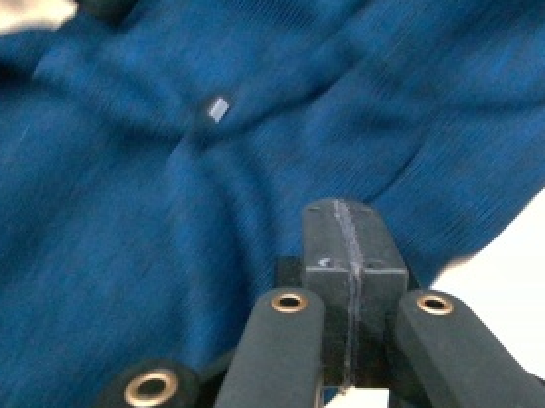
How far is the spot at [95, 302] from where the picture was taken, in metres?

0.143 m from the camera.

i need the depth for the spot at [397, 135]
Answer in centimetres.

15.9 cm from the camera.

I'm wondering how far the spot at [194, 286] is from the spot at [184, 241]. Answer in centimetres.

Roughly 1.8 cm in a straight line.

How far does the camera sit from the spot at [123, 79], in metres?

Looks like 0.182 m.

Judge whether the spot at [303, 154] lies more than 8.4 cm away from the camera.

yep

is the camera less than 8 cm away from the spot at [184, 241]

nope

